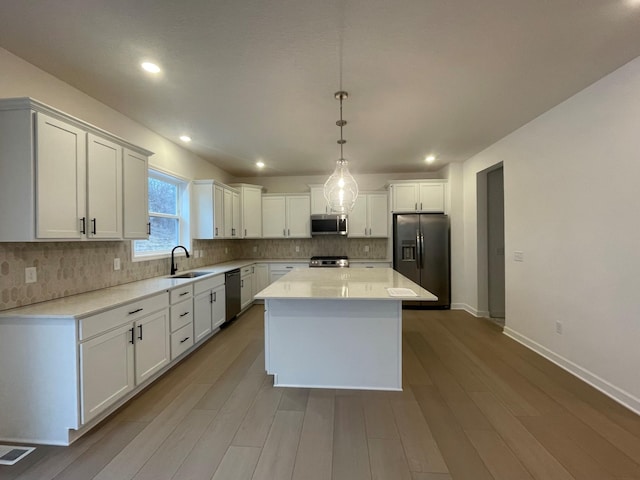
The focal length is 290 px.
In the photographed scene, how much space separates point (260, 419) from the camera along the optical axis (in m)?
2.14

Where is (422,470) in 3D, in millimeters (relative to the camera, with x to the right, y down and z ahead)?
(583, 1310, 1656)

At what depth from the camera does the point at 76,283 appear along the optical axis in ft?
8.18

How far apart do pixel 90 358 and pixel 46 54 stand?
2135mm

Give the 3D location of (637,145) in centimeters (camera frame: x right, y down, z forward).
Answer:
(242, -72, 222)

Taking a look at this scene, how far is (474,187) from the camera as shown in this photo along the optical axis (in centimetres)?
473

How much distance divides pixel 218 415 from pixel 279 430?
51cm

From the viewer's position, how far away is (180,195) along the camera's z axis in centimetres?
439

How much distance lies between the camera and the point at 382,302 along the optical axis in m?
2.55

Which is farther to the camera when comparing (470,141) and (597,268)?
(470,141)

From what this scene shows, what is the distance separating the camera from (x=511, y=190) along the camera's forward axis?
3740 millimetres

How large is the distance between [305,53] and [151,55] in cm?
109

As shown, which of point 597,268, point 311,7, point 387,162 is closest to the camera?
point 311,7

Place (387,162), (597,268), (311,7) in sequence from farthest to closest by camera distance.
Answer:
(387,162), (597,268), (311,7)

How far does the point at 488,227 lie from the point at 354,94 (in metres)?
3.41

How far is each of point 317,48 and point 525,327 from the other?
12.2 ft

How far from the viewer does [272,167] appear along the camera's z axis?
17.7 feet

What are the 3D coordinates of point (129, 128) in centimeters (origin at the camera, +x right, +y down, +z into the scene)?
(-206, -121, 315)

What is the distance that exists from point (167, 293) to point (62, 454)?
134 centimetres

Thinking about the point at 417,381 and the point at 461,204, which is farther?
the point at 461,204

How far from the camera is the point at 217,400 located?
2.40 metres

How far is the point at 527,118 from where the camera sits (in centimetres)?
325

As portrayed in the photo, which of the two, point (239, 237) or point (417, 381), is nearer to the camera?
point (417, 381)
